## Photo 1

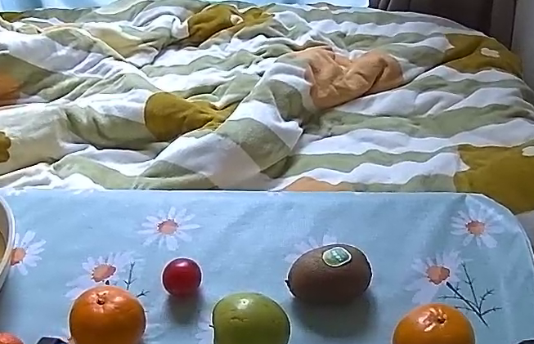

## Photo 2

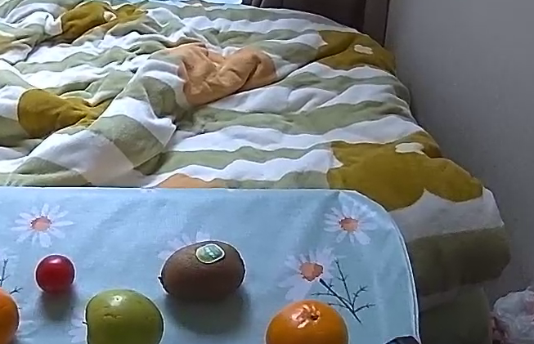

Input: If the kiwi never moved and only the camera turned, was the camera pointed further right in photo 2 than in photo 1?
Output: yes
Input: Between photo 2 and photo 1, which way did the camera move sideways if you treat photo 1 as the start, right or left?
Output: right
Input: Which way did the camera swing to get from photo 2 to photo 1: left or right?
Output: left
